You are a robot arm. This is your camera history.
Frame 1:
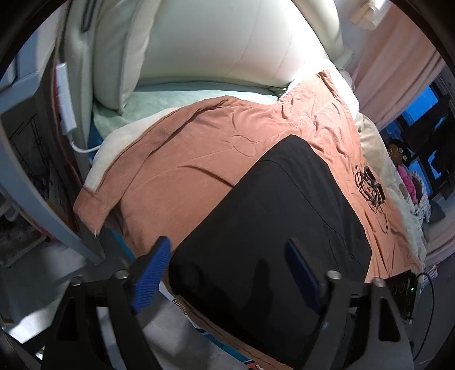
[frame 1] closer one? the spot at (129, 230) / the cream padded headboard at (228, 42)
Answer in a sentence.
The spot at (129, 230) and the cream padded headboard at (228, 42) differ in depth, and the closer of them is the spot at (129, 230).

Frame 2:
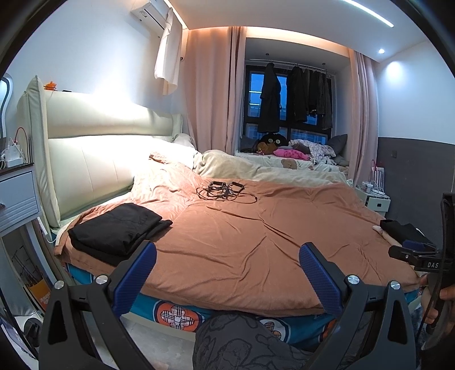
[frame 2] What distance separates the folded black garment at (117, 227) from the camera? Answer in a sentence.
The folded black garment at (117, 227) has a depth from the camera of 0.49 m.

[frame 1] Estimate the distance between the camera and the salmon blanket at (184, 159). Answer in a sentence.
Seen from the camera, the salmon blanket at (184, 159) lies at a depth of 0.23 m.

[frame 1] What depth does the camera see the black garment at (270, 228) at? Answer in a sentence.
Measured from the camera, the black garment at (270, 228) is 0.18 m away.

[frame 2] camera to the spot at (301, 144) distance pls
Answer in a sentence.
The distance from the camera to the spot at (301, 144) is 2.06 m.

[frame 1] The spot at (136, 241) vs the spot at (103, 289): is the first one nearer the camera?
Nope

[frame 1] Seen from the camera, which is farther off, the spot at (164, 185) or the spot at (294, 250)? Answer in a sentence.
Between the spot at (164, 185) and the spot at (294, 250), the object deeper in the scene is the spot at (164, 185).

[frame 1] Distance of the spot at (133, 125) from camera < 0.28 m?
Yep

